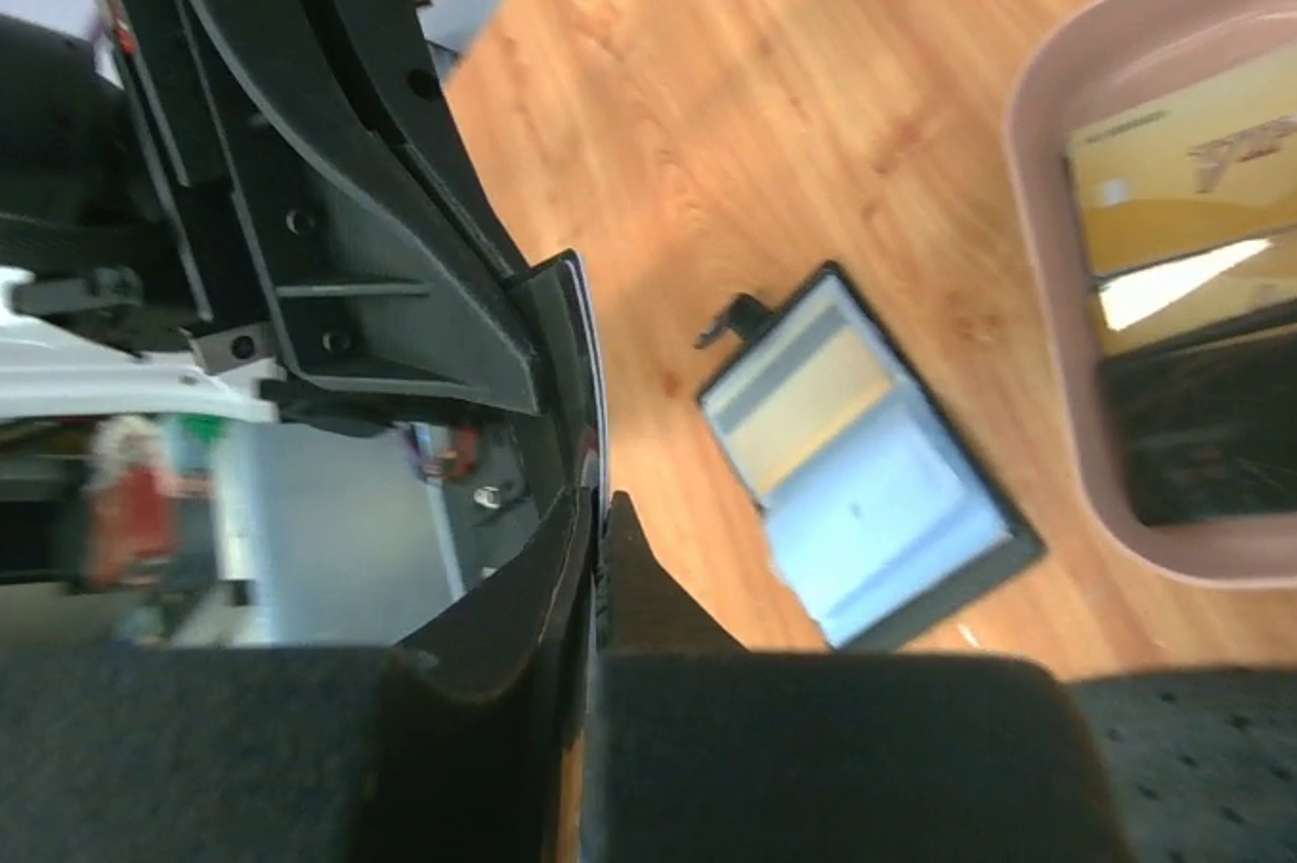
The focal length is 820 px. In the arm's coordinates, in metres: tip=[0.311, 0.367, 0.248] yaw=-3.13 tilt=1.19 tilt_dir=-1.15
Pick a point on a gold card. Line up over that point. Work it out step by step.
Gold card: at (1271, 147)
Going straight down, the gripper lands at: (1048, 518)
Offset right in the image ~ 0.081 m
Offset up in the image ~ 0.113 m
Image right, in the arm's axes = (cos(yaw), sin(yaw)) = (cos(-3.13), sin(-3.13)) = (-1.000, -0.012)
Image up, in the arm's axes = (-sin(yaw), cos(yaw)) = (0.012, -1.000)
Move = offset right * image right + offset up * image up = 0.081 * (-1.000, -0.012) + 0.113 * (0.012, -1.000) = (-0.080, -0.114) m
Goal = tip + move = (0.311, 0.367) + (-0.080, -0.114) = (0.231, 0.253) m
Length of the move = sqrt((-0.080)**2 + (-0.114)**2) = 0.139 m
Already lined up (within 0.02 m)? 0.139 >= 0.02, so no
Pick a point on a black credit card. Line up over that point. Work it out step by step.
Black credit card: at (1282, 419)
Going straight down, the gripper lands at: (1048, 518)
Offset right in the image ~ 0.075 m
Offset up in the image ~ 0.029 m
Image right, in the arm's axes = (cos(yaw), sin(yaw)) = (cos(-3.13), sin(-3.13)) = (-1.000, -0.012)
Image up, in the arm's axes = (-sin(yaw), cos(yaw)) = (0.012, -1.000)
Move = offset right * image right + offset up * image up = 0.075 * (-1.000, -0.012) + 0.029 * (0.012, -1.000) = (-0.075, -0.030) m
Goal = tip + move = (0.311, 0.367) + (-0.075, -0.030) = (0.236, 0.337) m
Length of the move = sqrt((-0.075)**2 + (-0.030)**2) = 0.081 m
Already lined up (within 0.02 m)? 0.081 >= 0.02, so no
